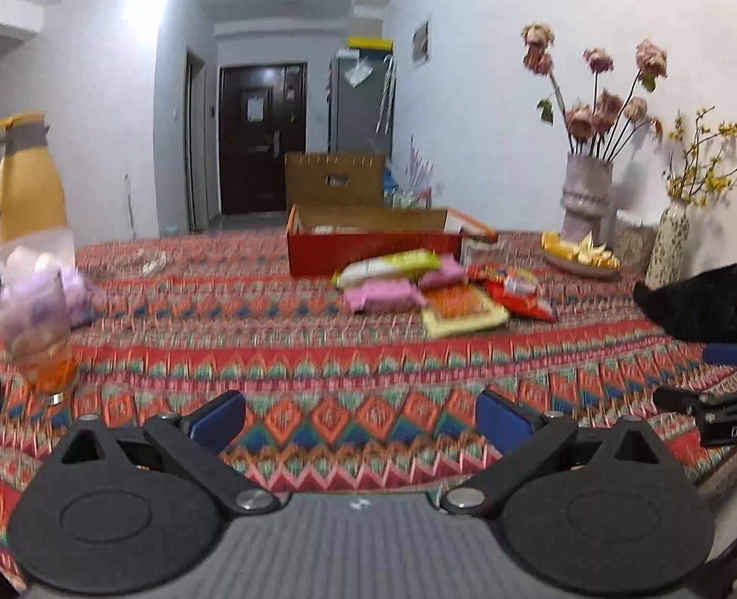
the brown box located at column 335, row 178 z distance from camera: 1352 mm.
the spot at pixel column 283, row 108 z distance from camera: 4201 mm.
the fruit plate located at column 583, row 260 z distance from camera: 571 mm.
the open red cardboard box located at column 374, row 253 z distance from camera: 524 mm.
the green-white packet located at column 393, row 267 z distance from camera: 472 mm.
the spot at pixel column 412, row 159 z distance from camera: 2497 mm.
